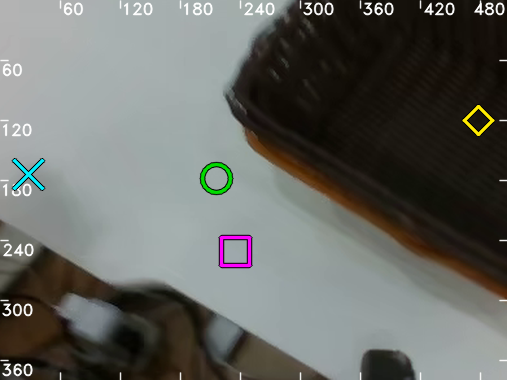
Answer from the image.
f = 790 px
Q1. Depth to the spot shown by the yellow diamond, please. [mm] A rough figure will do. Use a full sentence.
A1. The z-distance from the camera to the spot shown by the yellow diamond is 651 millimeters.

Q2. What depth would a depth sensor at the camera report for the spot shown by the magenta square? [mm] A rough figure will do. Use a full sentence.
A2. Measured from the camera, the spot shown by the magenta square is 701 millimeters away.

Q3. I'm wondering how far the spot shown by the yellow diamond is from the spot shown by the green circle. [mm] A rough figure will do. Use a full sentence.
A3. distance from the spot shown by the green circle to the spot shown by the yellow diamond is roughly 246 millimeters

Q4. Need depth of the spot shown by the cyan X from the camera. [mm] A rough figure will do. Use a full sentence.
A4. The z-distance from the camera to the spot shown by the cyan X is 834 millimeters.

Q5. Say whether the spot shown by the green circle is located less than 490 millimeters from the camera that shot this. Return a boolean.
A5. False

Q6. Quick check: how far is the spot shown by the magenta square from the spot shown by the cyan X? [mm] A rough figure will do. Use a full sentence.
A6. Measured in 3D, the distance from the spot shown by the magenta square to the spot shown by the cyan X is 262 millimeters.

